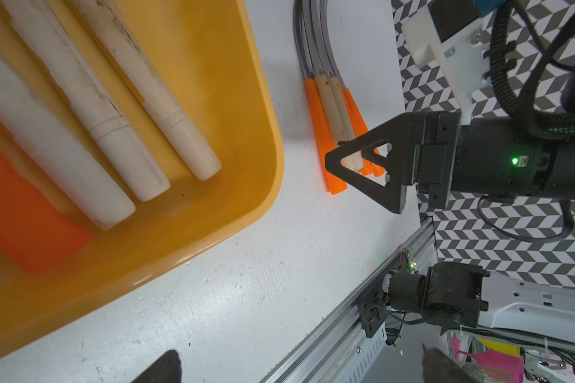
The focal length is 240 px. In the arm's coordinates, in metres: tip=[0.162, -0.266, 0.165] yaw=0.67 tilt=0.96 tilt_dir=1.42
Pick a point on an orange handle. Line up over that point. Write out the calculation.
Orange handle: at (17, 224)
Going straight down, the gripper lands at: (154, 297)
Gap right in the image ≈ -0.077 m
Gap up in the image ≈ 0.049 m
Image right, in the arm's axes = (cos(yaw), sin(yaw)) = (cos(0.67), sin(0.67)) = (0.784, 0.621)
Image up, in the arm's axes = (-sin(yaw), cos(yaw)) = (-0.621, 0.784)
Move = gap right * image right + gap up * image up = -0.077 * (0.784, 0.621) + 0.049 * (-0.621, 0.784) = (-0.091, -0.009) m
New position = tip + move = (0.162, -0.266) + (-0.091, -0.009) = (0.071, -0.275) m
Distance to move = sqrt((-0.091)^2 + (-0.009)^2) = 0.091 m
Lined up to begin with (within 0.02 m)? 0.091 >= 0.02, so no
